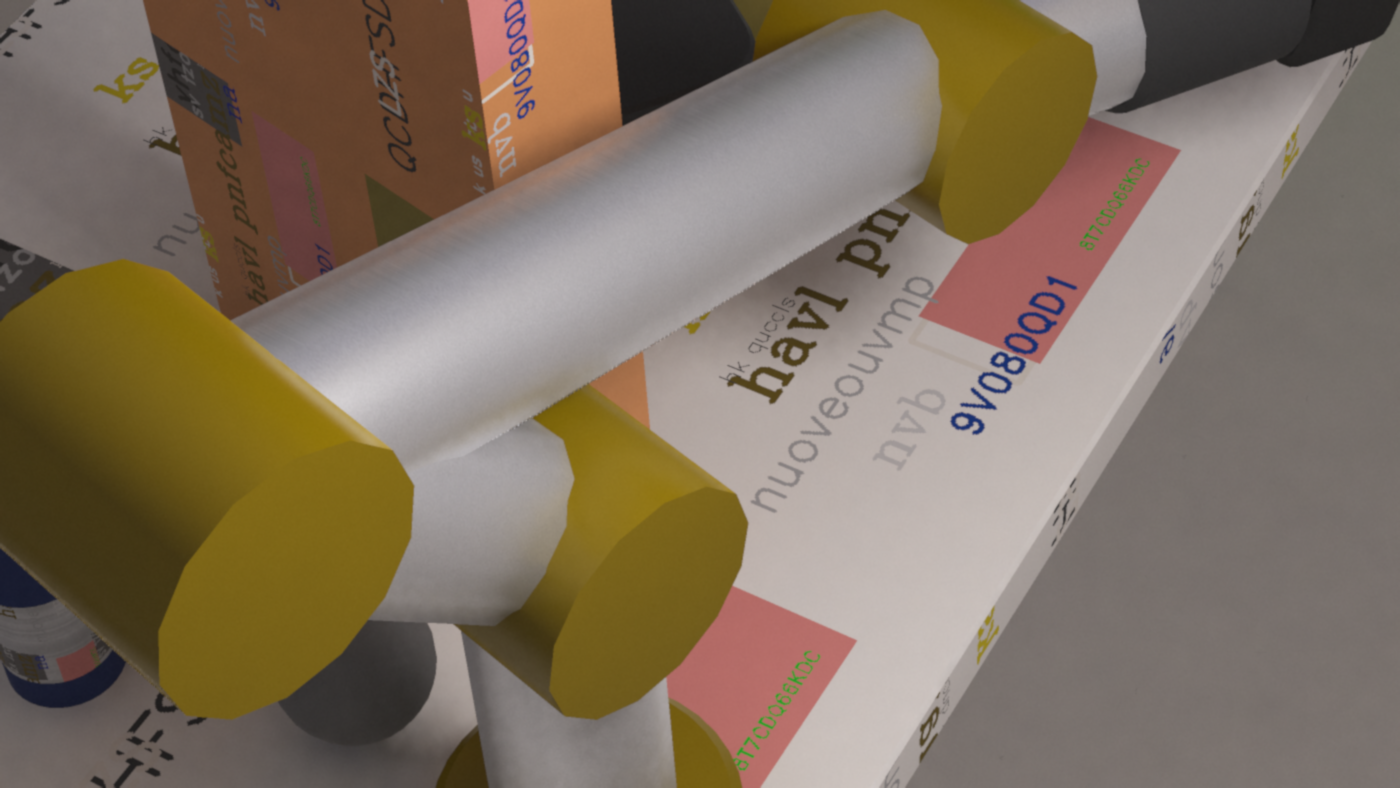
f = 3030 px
the spot at [525, 777] depth from viewpoint ... 92 centimeters
the spot at [169, 120] depth from viewpoint ... 124 centimeters
the spot at [256, 107] depth from viewpoint ... 102 centimeters
the spot at [810, 186] depth from viewpoint ... 90 centimeters
the spot at [637, 168] depth from viewpoint ... 85 centimeters
the spot at [627, 109] depth from viewpoint ... 122 centimeters
